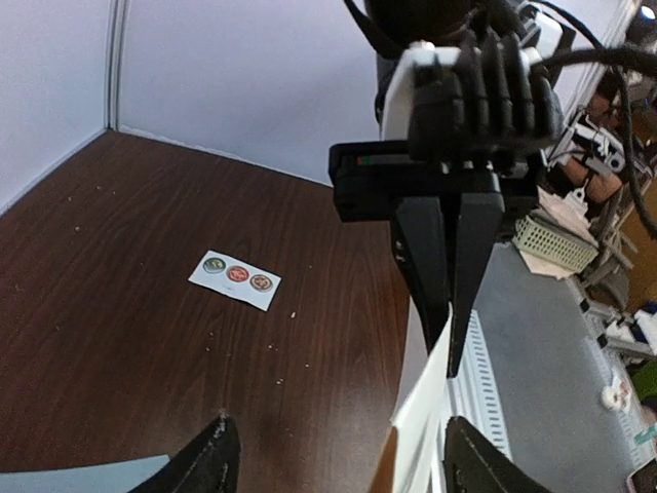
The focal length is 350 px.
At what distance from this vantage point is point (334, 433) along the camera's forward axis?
13.55 inches

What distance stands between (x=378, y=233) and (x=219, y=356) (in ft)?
1.277

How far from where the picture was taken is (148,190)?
0.537 m

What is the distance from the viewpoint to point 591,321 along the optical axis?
26.80 inches

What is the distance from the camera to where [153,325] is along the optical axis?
1.204ft

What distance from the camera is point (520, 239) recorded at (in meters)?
0.781

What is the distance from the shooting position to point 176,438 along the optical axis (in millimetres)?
284

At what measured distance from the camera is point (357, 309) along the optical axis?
493mm

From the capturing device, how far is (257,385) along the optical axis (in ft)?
1.178

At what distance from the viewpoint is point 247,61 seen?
61.5 centimetres

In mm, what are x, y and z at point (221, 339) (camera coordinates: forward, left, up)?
(386, 138, -98)

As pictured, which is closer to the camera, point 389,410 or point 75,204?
point 389,410

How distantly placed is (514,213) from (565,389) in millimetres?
517

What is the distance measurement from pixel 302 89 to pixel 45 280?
0.575 metres

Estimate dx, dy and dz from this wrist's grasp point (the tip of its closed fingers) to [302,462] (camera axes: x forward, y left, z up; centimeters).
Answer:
(21.6, 3.7, -15.6)

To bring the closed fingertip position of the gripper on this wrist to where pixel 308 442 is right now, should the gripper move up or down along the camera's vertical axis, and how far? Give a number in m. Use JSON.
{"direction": "down", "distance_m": 0.142}

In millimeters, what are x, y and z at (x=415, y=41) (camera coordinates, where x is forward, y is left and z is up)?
(144, -38, 105)

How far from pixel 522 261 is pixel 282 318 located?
0.625 meters

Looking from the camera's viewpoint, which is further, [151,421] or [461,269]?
[151,421]

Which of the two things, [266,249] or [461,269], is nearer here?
[461,269]

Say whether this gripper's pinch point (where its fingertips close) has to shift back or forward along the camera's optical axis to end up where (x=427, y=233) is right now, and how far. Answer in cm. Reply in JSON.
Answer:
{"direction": "forward", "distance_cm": 4.3}

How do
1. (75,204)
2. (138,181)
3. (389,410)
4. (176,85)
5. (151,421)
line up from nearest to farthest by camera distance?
(151,421) < (389,410) < (75,204) < (138,181) < (176,85)

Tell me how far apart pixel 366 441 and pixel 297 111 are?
61.8cm

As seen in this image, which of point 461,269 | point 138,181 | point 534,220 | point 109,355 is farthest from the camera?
point 534,220

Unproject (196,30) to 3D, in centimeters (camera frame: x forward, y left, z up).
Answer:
(57.0, 29.2, 46.8)

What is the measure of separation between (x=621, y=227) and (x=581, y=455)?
108.35 inches

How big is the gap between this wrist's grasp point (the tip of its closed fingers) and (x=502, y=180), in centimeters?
13.2
